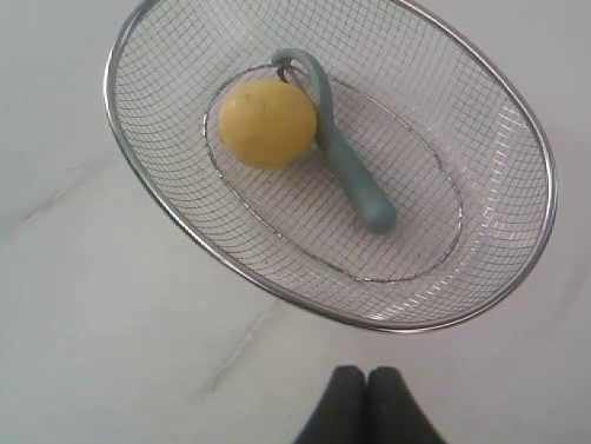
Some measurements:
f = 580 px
What's the grasp width for the lemon at pixel (267, 117)?

6.0 cm

Between the handle at pixel (370, 200) and the lemon at pixel (267, 117), which is at greater depth?

The handle

